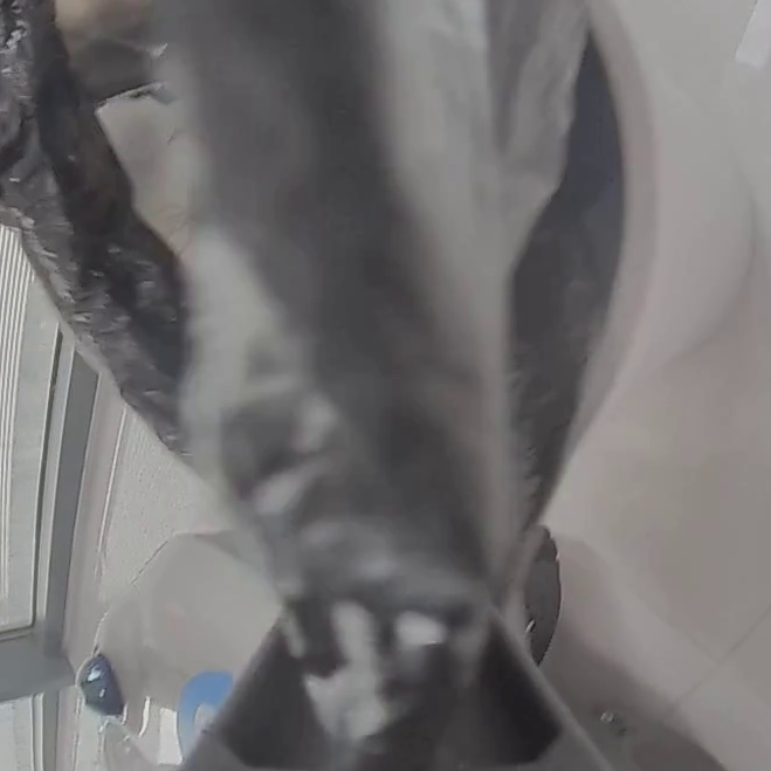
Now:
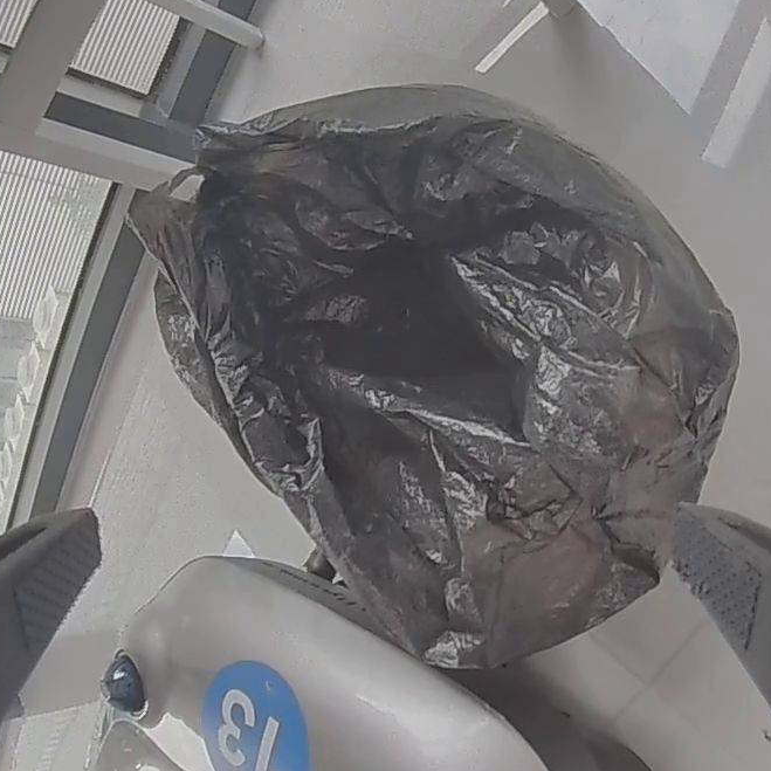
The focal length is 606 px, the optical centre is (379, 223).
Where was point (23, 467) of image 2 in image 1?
[49, 432]
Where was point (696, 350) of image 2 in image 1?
moved
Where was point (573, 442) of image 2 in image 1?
moved
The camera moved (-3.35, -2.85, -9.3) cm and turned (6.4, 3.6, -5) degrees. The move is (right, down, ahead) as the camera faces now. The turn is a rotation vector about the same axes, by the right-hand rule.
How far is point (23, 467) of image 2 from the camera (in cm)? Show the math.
Same point in image 1: (49, 432)
Lens distortion: too large to triangulate
Depth ≈ 106.0 cm
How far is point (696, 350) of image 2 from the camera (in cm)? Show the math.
Same point in image 1: it moved, so can't triangulate
Depth ≈ 20.9 cm
